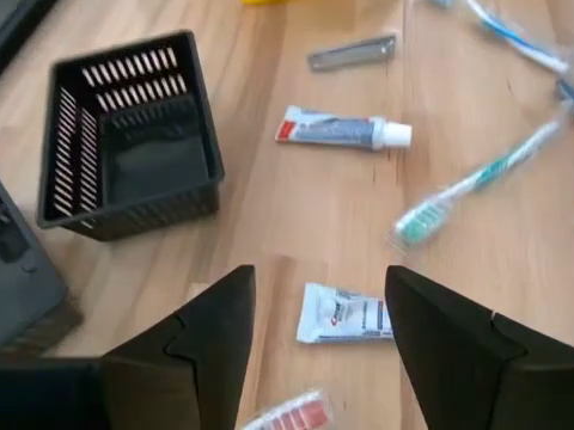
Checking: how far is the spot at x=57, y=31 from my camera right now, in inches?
16.3 inches
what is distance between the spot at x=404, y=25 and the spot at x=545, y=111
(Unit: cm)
15.3 centimetres
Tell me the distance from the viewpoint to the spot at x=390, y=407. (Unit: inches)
8.1 inches
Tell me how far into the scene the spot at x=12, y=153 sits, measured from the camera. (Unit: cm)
32.7 centimetres
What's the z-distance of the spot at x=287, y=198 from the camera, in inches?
11.1 inches
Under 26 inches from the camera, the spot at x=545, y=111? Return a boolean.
true
